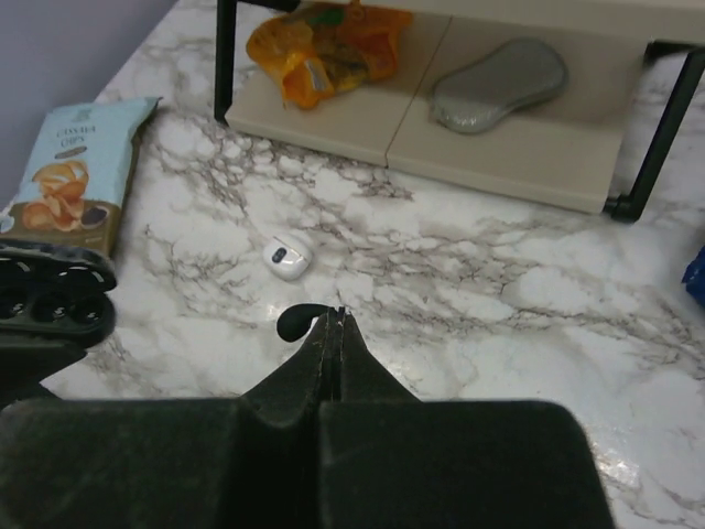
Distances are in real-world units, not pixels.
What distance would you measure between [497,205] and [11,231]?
60.3cm

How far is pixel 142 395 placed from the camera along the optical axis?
1.519 ft

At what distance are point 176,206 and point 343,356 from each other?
517mm

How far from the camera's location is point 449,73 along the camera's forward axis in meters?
0.501

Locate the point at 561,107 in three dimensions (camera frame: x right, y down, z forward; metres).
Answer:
(0.223, -0.173, 0.465)

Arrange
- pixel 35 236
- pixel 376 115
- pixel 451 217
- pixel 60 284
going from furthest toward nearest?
pixel 35 236 > pixel 376 115 > pixel 451 217 > pixel 60 284

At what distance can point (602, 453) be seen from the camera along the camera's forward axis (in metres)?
0.357

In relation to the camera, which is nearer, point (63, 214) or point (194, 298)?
point (194, 298)

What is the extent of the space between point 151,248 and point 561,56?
540 millimetres

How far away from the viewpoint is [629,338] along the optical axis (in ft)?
1.271

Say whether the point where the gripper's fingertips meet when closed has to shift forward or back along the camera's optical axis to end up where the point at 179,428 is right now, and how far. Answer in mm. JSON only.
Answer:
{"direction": "back", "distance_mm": 116}

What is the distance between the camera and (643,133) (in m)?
0.456

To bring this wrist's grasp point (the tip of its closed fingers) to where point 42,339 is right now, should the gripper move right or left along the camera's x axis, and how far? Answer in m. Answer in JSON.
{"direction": "left", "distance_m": 0.131}

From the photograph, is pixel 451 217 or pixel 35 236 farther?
pixel 35 236

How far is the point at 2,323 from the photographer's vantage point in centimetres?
18.2

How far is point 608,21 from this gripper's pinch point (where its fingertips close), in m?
0.254

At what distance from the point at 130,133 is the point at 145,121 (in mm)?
67

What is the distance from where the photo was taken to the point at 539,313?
41.2 cm

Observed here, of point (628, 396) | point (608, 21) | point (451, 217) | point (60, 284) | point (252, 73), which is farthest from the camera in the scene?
point (252, 73)

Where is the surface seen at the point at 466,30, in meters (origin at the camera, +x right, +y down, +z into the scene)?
(0.140, -0.299, 0.542)

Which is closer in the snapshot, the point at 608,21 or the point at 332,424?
the point at 332,424

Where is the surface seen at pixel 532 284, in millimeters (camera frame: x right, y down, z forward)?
(174, 18, 424)

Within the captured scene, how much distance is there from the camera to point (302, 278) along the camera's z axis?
480 millimetres

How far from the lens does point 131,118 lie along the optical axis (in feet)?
1.916

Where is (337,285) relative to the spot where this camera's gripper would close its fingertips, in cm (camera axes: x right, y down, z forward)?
(-1.3, 0.1, 31.8)

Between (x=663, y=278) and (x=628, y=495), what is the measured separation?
19.5 centimetres
